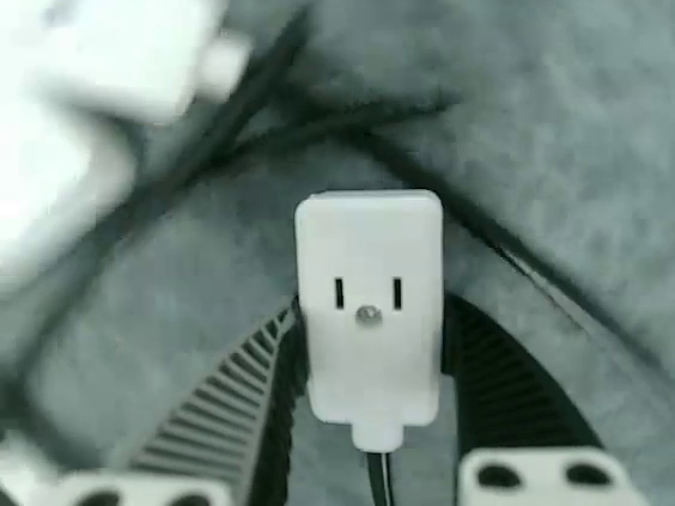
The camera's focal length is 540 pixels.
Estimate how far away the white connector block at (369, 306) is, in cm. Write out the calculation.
Physical span: about 5.7 cm
Endpoints: (368, 191), (372, 451)
Span in pixels = sqrt((372 - 368)^2 + (451 - 191)^2) = 260 px
Depth = focal length * physical span / span in pixels = 540 * 5.7 / 260 = 11.8 cm
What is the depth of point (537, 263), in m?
0.129
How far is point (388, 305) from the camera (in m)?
0.110
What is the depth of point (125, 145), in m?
0.120
